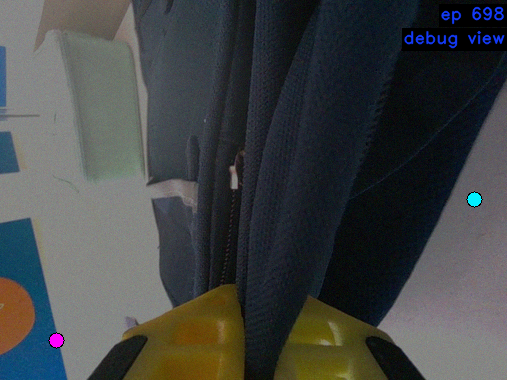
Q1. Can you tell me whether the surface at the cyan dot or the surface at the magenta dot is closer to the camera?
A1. surface at the cyan dot

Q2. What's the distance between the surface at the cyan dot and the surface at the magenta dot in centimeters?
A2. 83.6

